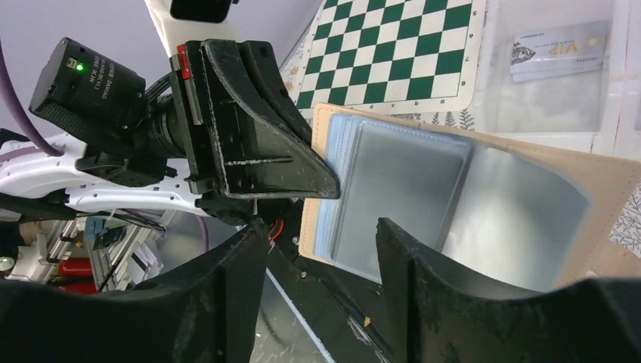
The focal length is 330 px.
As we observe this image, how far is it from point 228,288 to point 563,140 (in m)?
0.362

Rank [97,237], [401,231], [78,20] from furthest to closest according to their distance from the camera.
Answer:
[97,237] → [78,20] → [401,231]

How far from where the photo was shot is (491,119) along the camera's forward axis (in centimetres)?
37.5

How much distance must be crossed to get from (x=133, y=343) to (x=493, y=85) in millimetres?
429

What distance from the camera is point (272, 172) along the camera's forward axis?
207mm

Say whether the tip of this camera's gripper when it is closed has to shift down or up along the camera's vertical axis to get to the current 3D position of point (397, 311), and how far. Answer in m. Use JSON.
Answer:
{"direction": "down", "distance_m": 0.024}

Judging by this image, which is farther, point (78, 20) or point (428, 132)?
point (78, 20)

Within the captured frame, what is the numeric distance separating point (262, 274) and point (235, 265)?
0.137 ft

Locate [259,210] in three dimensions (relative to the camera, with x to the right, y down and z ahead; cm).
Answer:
(-9.9, 3.9, 50.6)

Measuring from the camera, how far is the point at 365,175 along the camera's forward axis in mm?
183

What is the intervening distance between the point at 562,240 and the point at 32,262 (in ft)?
4.692

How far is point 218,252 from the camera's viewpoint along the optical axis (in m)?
0.102

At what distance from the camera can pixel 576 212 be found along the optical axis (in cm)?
15.3

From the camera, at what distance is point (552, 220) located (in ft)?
0.512

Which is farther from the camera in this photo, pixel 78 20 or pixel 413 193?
pixel 78 20

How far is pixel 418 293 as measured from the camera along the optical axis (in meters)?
0.085

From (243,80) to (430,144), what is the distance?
0.384 feet

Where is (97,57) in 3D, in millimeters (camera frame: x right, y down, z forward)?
(-155, -88, 222)

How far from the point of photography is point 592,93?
35.2 cm

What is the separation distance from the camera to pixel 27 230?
112.2 cm

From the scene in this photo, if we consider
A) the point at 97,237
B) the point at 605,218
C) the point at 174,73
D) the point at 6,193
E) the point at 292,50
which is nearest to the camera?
the point at 605,218

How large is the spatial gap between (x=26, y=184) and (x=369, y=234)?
42.3cm

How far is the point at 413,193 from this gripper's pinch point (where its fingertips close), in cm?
5.8

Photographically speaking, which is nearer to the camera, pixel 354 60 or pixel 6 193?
pixel 6 193

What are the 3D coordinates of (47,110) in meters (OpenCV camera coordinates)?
(-0.182, -0.049, 0.213)

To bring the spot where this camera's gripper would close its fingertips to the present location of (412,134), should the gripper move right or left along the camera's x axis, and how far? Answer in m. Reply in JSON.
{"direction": "right", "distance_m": 0.047}

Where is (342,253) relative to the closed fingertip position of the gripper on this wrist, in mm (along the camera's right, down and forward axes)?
(12, 23, 50)
